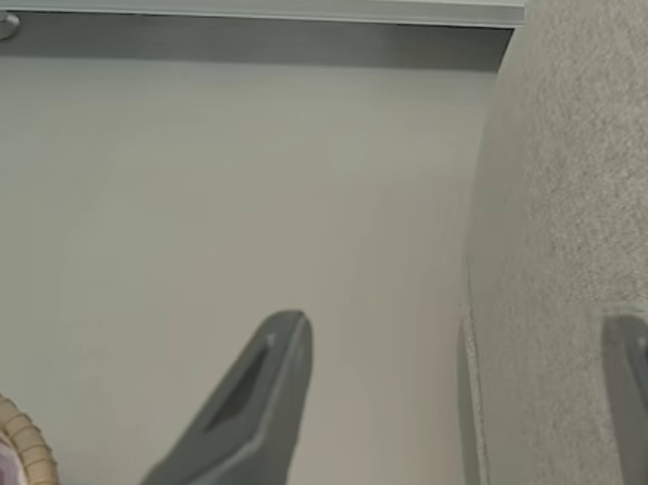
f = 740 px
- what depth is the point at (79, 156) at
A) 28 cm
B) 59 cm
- B
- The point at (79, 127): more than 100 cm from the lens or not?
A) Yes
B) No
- B
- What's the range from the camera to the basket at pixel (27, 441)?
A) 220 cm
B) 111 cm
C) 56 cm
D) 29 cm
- D
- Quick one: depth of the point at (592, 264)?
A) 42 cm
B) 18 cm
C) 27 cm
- B
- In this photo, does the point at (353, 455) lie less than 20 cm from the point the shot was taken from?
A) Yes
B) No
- B
